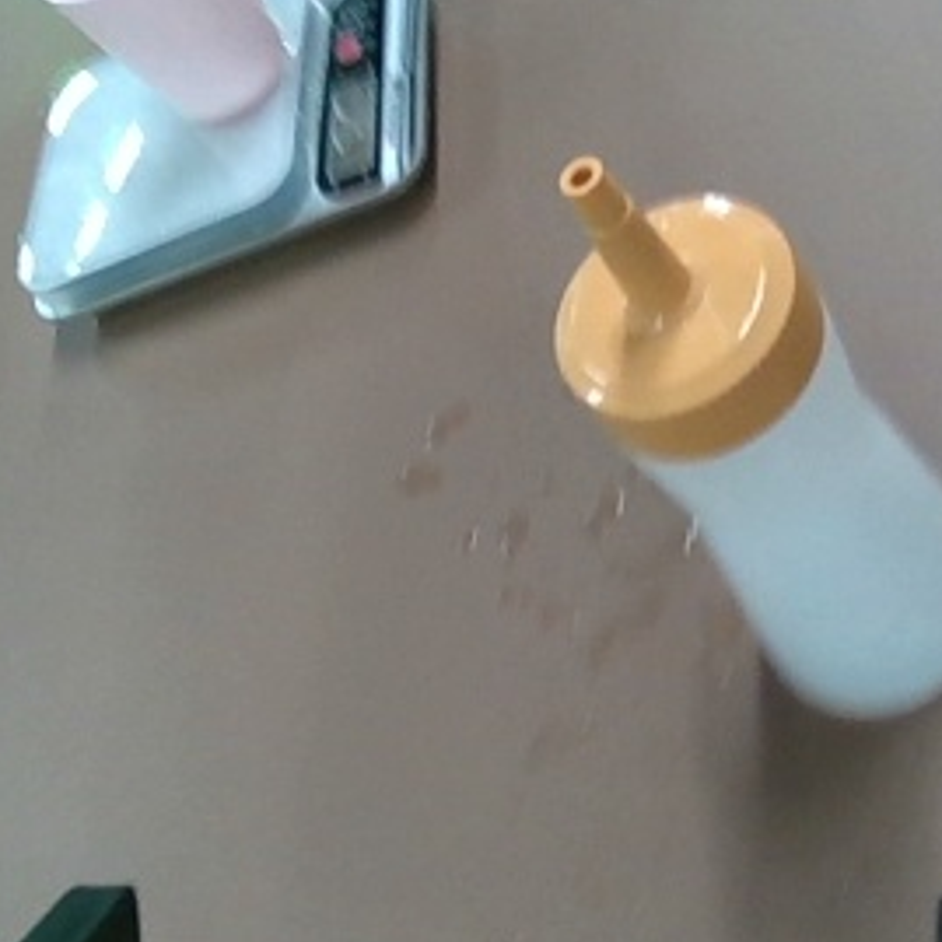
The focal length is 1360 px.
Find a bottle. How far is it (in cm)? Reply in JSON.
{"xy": [695, 337], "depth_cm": 26.1}
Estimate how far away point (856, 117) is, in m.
0.493
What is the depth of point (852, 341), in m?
0.445
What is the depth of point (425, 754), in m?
0.434
